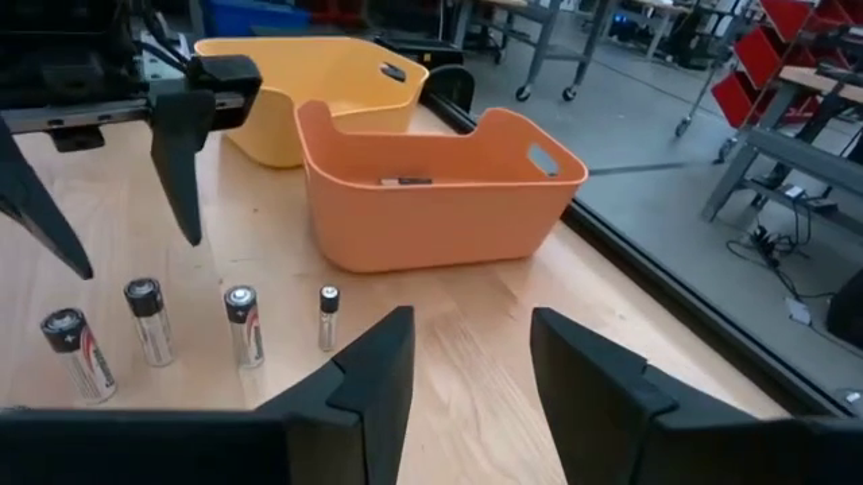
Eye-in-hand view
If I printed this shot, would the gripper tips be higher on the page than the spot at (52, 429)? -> yes
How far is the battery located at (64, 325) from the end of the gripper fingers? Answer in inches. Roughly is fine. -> around 7 in
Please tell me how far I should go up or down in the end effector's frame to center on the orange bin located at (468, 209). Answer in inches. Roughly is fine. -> down by 1 in
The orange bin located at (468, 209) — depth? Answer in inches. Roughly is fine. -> around 11 in
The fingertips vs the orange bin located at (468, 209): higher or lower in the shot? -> lower
